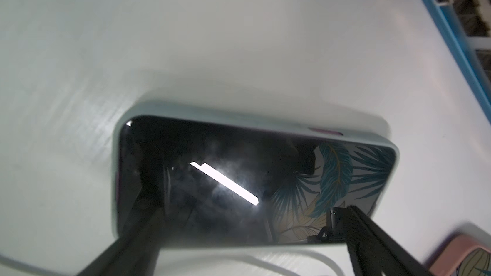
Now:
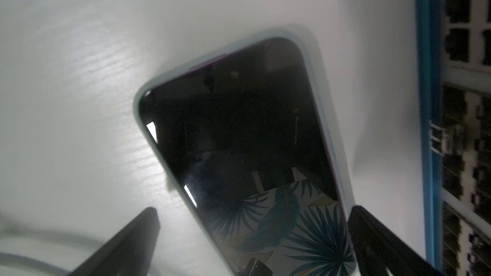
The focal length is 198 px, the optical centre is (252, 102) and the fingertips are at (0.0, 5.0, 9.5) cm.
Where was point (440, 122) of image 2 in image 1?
out of view
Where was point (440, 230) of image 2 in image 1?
[486, 80]
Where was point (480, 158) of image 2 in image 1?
out of view
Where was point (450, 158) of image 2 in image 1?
[460, 2]
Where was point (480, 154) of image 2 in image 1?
out of view
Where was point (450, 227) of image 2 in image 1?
out of view
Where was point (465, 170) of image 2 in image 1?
[481, 2]
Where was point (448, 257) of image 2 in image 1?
out of view
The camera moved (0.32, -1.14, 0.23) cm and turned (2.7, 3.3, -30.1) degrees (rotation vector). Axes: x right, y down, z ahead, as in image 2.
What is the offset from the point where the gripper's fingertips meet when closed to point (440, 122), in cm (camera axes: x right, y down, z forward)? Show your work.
Match in image 1: out of view, so can't triangulate
Estimated depth ≈ 9.2 cm
Right of the camera = (x - centre x) · depth / focal length = (440 - 252) · 9.2 / 198 = 8.7 cm
Down from the camera = (y - centre y) · depth / focal length = (122 - 102) · 9.2 / 198 = 0.9 cm
From the fingertips = (right, down, depth) - fingertips = (8.7, 0.9, 9.2) - (0.0, 5.0, 9.5) = (8.7, -4.1, -0.3) cm
Between the fingers? no
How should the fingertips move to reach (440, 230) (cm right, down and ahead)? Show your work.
Match in image 1: (486, 80)
Lens distortion: small, but non-square pixels can throw off triangulation
Estimated depth ≈ 12.0 cm
Right of the camera ≈ 11.4 cm
Down from the camera ≈ 7.3 cm
From the fingertips = (right, down, depth) - fingertips = (11.4, 7.3, 12.0) - (0.0, 5.0, 9.5) = (11.4, 2.3, 2.5) cm
Between the fingers? no
